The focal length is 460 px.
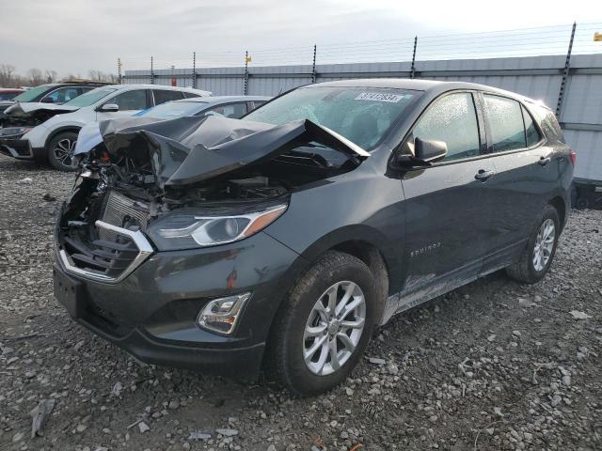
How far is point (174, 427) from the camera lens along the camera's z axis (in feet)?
7.51

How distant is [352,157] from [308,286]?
78 centimetres

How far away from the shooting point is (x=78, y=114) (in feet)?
29.3

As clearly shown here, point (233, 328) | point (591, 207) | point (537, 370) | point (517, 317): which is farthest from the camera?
point (591, 207)

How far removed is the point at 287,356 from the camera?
2295mm

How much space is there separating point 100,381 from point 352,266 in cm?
155

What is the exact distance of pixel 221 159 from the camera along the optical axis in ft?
7.35

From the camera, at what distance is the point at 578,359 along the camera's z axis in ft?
10.4

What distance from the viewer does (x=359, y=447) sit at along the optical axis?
223cm

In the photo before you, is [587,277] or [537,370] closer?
[537,370]

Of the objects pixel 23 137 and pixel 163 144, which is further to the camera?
pixel 23 137

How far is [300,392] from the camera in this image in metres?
2.45

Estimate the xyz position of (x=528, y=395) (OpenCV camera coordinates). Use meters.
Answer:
(1.33, 1.00, 2.72)

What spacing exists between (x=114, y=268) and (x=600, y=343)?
11.0ft

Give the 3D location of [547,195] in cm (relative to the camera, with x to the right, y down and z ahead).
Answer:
(226, -27, 424)

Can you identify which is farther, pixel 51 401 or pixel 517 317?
pixel 517 317

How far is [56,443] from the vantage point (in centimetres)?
214

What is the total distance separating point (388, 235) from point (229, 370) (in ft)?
3.78

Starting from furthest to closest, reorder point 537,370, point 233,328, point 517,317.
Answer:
1. point 517,317
2. point 537,370
3. point 233,328

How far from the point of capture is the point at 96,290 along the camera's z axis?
7.38ft

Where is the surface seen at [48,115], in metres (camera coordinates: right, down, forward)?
(-4.95, -2.17, 9.10)

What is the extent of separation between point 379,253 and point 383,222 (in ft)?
0.63

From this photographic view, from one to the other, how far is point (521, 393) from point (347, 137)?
6.10ft
